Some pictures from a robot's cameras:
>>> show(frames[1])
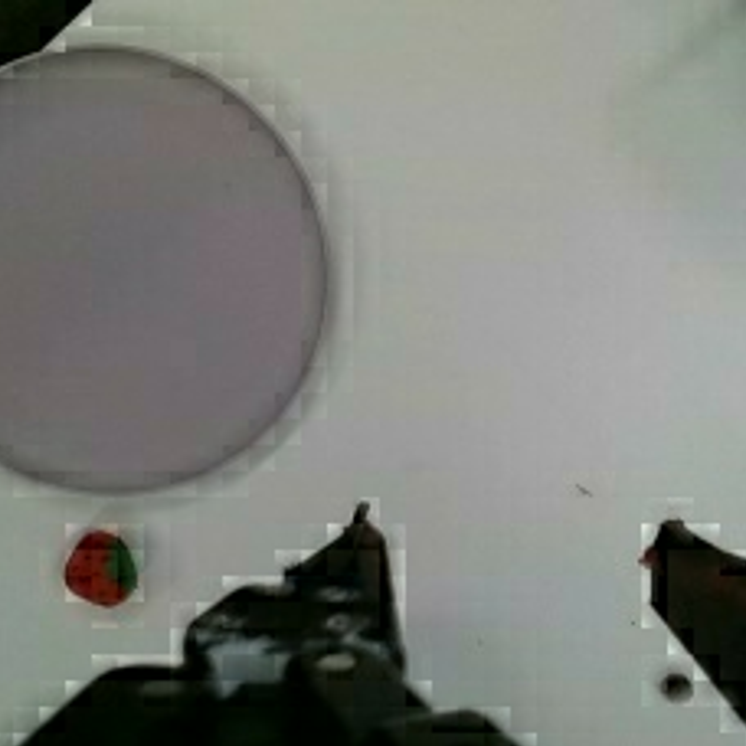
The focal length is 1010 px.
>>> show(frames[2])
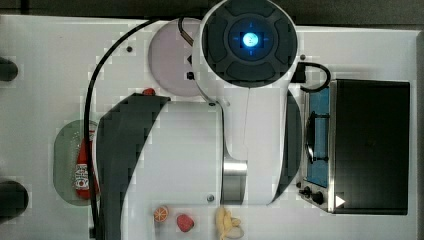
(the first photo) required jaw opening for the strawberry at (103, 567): 3.8 cm
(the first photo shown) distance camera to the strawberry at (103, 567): 54.4 cm
